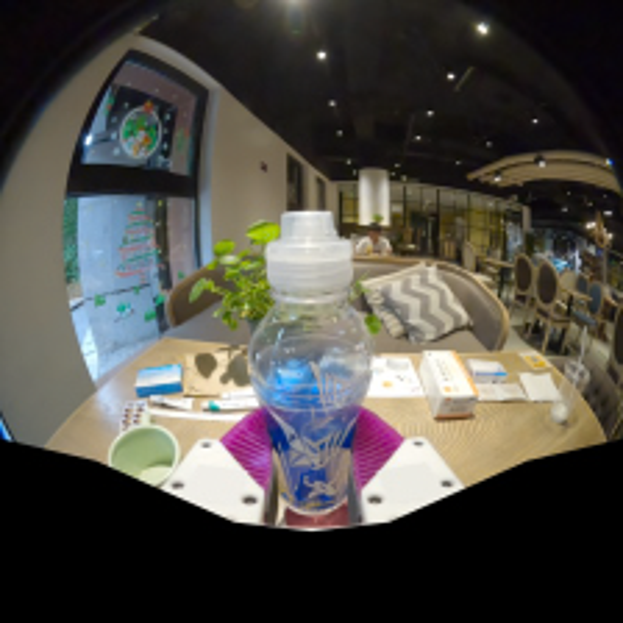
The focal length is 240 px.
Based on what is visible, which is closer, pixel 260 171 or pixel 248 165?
pixel 248 165

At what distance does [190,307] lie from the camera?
129.0 cm

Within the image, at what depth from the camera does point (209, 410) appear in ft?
1.189

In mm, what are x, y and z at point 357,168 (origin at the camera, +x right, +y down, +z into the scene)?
(1012, -3239, 4808)

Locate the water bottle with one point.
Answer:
[310,362]

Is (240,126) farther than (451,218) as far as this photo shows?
No

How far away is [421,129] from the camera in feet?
9.258

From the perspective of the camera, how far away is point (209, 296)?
4.766 ft

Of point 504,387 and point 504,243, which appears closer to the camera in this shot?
point 504,387

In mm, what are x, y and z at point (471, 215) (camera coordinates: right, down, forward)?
(4143, -2474, 4983)

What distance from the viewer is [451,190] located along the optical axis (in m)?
4.937

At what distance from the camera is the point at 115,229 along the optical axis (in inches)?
35.39

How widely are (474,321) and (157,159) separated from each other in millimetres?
2139

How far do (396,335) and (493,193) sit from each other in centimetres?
612.3

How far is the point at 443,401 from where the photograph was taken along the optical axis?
328mm

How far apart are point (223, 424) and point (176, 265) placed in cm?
150.3

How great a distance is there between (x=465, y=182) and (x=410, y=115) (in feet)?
10.926

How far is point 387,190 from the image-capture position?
453.6cm
